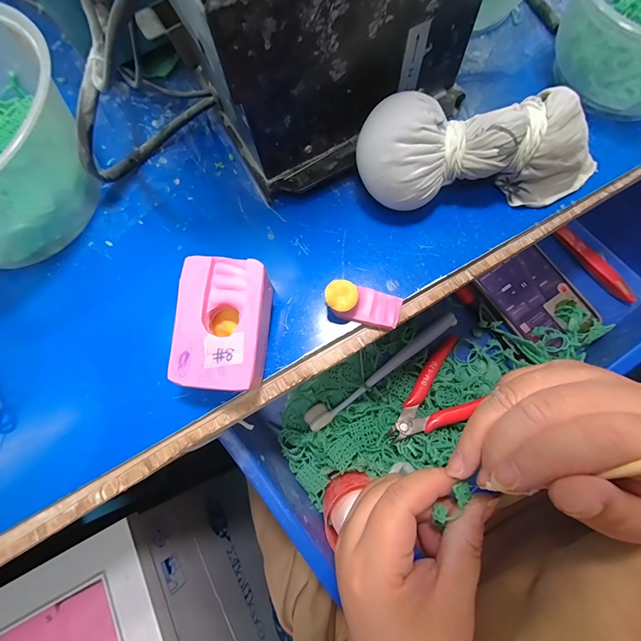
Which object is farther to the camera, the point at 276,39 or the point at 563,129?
the point at 563,129

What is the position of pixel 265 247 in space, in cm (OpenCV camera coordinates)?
(-3.8, -5.0, 21.7)

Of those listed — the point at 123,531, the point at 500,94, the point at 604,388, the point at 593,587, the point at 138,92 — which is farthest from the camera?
the point at 123,531

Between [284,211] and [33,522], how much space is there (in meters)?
0.237

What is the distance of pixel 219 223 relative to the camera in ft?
0.739

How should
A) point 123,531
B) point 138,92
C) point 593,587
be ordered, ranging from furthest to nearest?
point 123,531
point 138,92
point 593,587

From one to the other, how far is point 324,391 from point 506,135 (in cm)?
24.3

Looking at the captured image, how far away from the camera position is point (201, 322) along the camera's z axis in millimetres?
171

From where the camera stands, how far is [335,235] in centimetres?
21.5

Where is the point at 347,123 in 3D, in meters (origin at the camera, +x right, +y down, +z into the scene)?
(0.018, -0.128, 0.206)

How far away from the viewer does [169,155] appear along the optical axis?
24.5 cm

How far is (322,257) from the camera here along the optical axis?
212mm

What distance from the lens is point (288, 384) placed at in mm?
195

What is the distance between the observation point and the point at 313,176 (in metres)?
0.211

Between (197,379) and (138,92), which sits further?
(138,92)

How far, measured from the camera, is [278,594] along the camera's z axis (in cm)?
34.8

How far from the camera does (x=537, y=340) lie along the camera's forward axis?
31.8 cm

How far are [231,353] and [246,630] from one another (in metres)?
0.447

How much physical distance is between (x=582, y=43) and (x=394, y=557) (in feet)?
1.033

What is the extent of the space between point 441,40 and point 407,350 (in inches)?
9.30

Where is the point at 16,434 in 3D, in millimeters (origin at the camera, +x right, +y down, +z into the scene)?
(-195, 73, 204)

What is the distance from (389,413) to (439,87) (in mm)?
269
